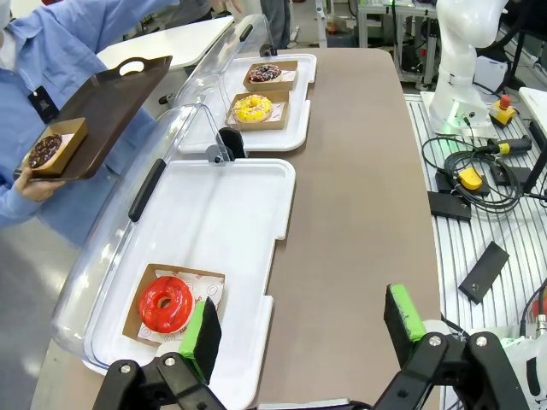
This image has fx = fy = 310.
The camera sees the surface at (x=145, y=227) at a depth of 537 mm.
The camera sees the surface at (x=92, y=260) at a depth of 363 mm.
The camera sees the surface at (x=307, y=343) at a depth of 408 mm.
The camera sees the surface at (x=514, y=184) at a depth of 677 mm.
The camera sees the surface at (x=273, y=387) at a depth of 371 mm.
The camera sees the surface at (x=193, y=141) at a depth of 669 mm.
